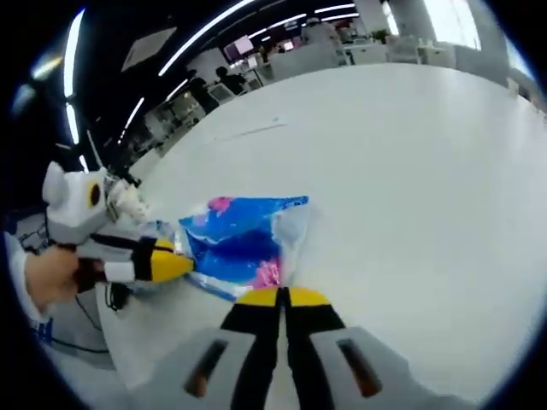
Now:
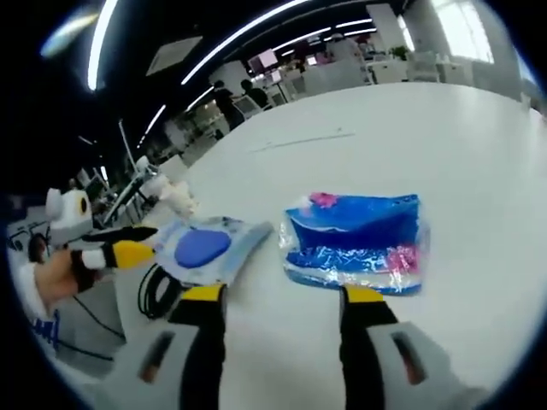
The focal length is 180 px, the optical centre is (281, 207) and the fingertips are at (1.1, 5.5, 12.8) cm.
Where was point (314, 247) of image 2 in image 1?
[204, 252]
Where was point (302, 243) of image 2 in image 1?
[194, 249]
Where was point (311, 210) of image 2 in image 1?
[205, 217]
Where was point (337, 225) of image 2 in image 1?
[210, 235]
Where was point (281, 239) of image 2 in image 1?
[175, 246]
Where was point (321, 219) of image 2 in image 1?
[208, 226]
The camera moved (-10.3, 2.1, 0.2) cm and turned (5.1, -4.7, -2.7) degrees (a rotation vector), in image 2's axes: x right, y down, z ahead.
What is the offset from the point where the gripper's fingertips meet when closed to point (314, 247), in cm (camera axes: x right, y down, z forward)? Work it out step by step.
Match in image 1: (204, 252)
Lens distortion: too large to triangulate
Depth ≈ 17.4 cm
Right of the camera = (x - centre x) · depth / focal length = (314 - 281) · 17.4 / 180 = 3.2 cm
Down from the camera = (y - centre y) · depth / focal length = (247 - 207) · 17.4 / 180 = 3.9 cm
From the fingertips = (right, down, depth) - fingertips = (3.2, 3.9, 17.4) - (1.1, 5.5, 12.8) = (2.1, -1.6, 4.6) cm
If I closed now, would that point be between the fingertips? no
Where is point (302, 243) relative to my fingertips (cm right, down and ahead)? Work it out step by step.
Match in image 1: (194, 249)
Lens distortion: too large to triangulate
Depth ≈ 17.8 cm
Right of the camera = (x - centre x) · depth / focal length = (302 - 281) · 17.8 / 180 = 2.1 cm
Down from the camera = (y - centre y) · depth / focal length = (243 - 207) · 17.8 / 180 = 3.6 cm
From the fingertips = (right, down, depth) - fingertips = (2.1, 3.6, 17.8) - (1.1, 5.5, 12.8) = (1.0, -1.9, 5.0) cm
If I closed now, would that point be between the fingertips? no
